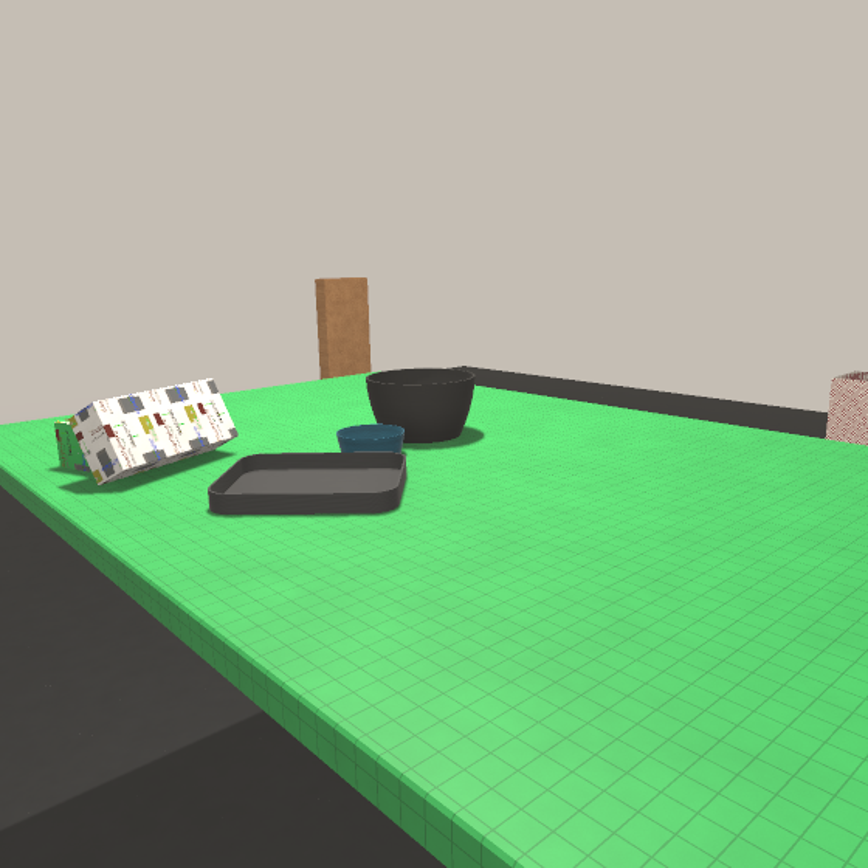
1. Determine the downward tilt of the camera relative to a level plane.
13°
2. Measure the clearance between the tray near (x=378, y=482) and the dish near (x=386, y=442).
2.6 centimeters
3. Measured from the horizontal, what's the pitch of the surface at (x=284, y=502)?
90°
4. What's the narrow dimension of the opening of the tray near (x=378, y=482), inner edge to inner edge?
14.6 centimeters
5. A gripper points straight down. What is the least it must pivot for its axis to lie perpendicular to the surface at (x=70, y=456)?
90°
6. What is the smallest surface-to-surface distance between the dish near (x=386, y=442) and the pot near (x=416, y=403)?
1.4 centimeters
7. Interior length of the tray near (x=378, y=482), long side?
17.9 centimeters
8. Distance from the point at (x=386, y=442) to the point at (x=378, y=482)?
9.4 centimeters
